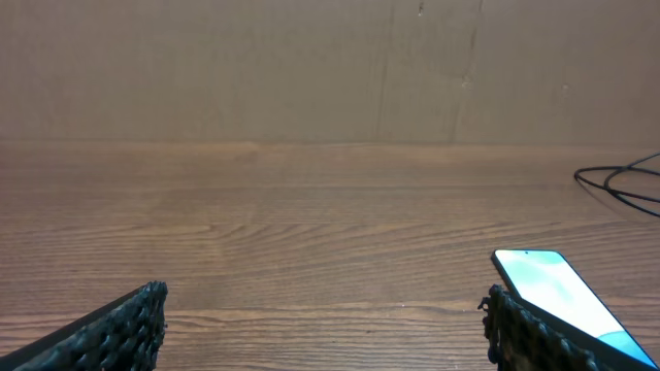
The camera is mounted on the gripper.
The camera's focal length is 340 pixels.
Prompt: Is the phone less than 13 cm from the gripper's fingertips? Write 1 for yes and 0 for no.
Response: 0

